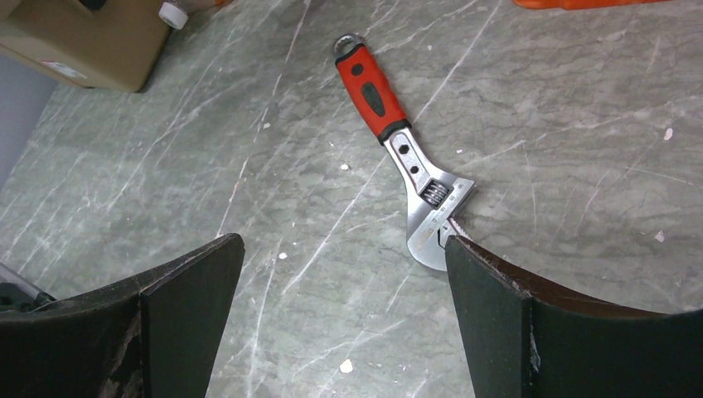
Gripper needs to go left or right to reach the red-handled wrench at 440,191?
right
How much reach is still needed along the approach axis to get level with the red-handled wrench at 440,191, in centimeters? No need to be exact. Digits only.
9
